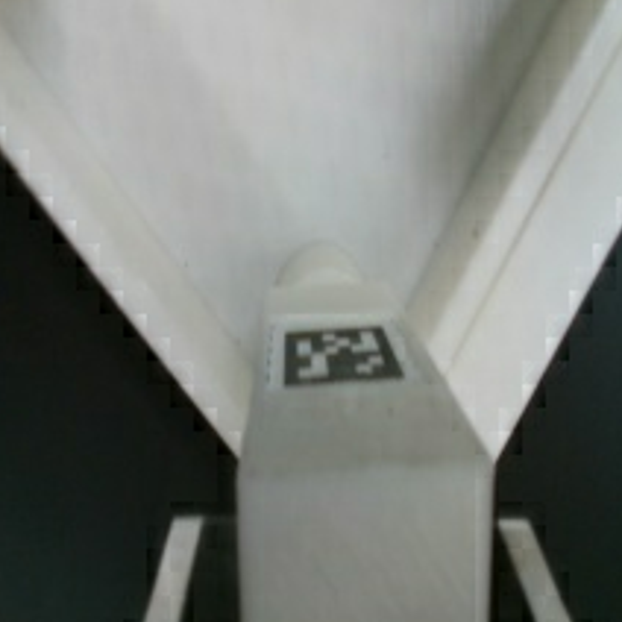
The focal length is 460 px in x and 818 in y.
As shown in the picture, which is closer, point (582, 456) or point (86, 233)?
point (86, 233)

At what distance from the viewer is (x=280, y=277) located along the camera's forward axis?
0.149 m

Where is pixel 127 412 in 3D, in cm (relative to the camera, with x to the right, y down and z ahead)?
(-6.0, 1.9, 15.4)

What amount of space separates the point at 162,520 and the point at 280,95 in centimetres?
9.0

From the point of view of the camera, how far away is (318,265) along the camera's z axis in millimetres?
141

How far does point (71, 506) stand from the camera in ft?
0.516

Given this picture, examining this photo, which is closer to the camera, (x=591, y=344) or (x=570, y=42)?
(x=570, y=42)

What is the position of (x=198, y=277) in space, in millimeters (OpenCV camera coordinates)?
(-36, -6, 149)

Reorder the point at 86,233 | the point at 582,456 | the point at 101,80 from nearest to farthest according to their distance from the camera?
the point at 86,233, the point at 101,80, the point at 582,456

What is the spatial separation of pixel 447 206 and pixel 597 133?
42mm

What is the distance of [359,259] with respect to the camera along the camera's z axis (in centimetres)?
15.1

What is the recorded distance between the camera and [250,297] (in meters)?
0.150

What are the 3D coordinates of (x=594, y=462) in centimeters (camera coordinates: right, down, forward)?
(10.1, 3.0, 16.5)

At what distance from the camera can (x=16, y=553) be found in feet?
0.521

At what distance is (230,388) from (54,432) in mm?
66

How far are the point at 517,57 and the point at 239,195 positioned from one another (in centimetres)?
9.1

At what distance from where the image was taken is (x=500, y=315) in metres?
0.129

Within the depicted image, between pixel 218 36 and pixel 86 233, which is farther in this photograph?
pixel 218 36

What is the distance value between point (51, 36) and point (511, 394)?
0.146 metres

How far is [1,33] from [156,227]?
5.3 centimetres

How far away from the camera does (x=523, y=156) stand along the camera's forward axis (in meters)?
0.125

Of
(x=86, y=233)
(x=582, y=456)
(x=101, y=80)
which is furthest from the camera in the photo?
(x=582, y=456)

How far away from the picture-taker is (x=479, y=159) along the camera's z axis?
14.9 cm
